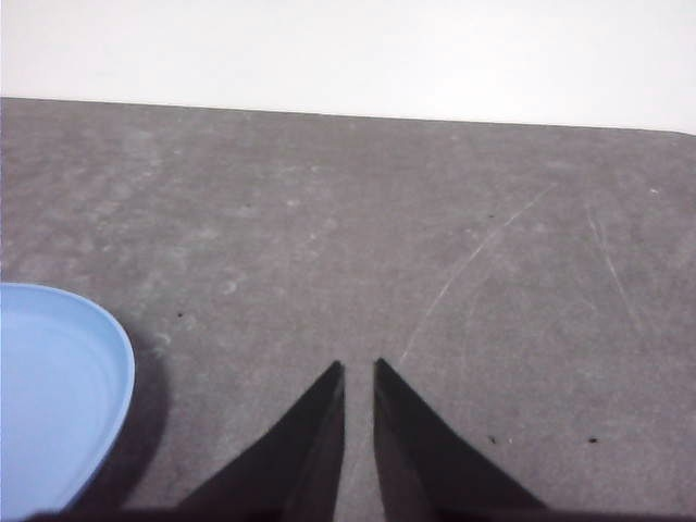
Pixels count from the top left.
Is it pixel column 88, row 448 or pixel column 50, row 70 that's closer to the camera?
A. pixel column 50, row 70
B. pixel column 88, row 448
B.
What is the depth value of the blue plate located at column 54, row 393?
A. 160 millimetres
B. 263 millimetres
B.
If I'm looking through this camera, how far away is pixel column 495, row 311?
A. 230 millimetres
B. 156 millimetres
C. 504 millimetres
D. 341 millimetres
D.
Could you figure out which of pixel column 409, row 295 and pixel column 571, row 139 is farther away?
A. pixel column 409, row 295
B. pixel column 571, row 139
B.
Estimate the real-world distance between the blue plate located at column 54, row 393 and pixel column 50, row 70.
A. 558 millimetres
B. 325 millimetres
A.
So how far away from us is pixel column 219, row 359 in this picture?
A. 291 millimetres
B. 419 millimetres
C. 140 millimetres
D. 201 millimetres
A.
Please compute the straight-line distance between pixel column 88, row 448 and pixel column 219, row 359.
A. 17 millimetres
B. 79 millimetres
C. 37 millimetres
B.
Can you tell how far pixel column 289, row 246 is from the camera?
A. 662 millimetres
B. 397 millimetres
B.
